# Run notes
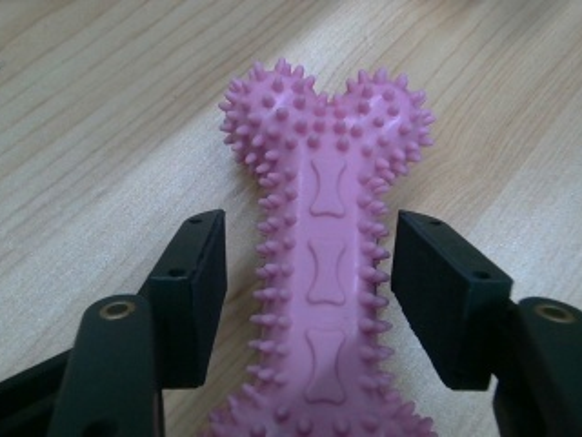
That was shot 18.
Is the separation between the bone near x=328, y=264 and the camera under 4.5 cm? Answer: no
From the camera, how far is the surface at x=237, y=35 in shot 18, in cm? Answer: 14.1 cm
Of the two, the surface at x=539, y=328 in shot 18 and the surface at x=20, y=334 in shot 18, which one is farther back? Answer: the surface at x=20, y=334 in shot 18
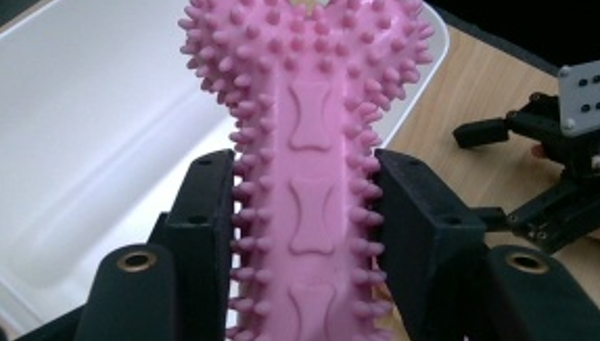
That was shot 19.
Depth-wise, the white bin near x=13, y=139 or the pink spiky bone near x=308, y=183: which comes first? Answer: the pink spiky bone
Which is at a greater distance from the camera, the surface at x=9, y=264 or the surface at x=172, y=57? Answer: the surface at x=172, y=57
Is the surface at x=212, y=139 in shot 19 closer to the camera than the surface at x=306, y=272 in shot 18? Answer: no
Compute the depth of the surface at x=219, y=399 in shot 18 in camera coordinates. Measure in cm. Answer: 10.9 cm
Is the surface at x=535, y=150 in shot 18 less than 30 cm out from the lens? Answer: yes
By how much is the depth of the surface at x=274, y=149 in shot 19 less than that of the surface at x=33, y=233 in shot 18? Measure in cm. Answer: 3.3 cm
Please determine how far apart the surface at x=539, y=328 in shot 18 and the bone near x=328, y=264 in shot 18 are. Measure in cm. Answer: 3.6 cm
